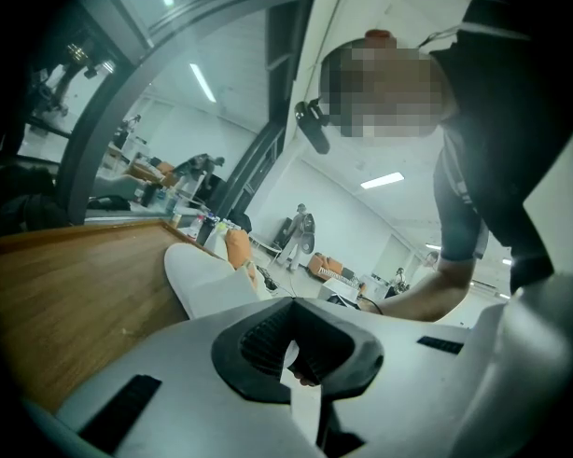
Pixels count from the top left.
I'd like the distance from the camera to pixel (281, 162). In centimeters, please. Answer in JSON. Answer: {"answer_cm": 278.9}
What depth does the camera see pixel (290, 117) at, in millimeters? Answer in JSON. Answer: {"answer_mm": 1659}
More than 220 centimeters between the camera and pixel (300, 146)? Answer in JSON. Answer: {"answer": true}
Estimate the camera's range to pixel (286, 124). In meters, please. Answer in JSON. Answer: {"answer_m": 1.781}
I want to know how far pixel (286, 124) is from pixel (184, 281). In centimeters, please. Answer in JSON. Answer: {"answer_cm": 226.7}
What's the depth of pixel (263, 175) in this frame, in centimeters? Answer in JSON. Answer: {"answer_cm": 271.3}
